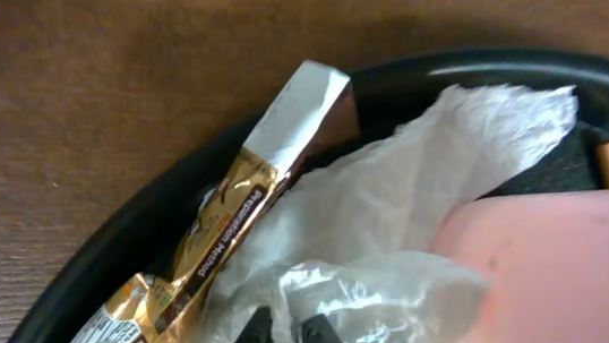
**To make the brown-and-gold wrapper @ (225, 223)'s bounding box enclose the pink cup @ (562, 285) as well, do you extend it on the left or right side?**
Right

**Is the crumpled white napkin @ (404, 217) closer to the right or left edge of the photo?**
Right

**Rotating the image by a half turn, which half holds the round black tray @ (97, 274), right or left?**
Right

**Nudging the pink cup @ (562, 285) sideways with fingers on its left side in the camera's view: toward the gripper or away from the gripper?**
Away from the gripper

